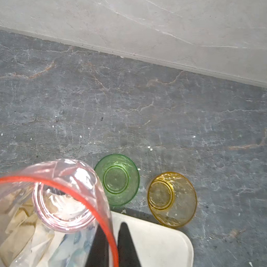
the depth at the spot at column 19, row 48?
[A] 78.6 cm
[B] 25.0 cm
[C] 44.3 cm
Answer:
C
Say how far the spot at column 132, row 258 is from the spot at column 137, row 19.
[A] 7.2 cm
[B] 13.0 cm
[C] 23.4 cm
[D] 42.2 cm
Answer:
D
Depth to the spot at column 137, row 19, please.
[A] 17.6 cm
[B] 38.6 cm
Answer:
B
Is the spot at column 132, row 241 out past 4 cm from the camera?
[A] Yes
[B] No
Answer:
A
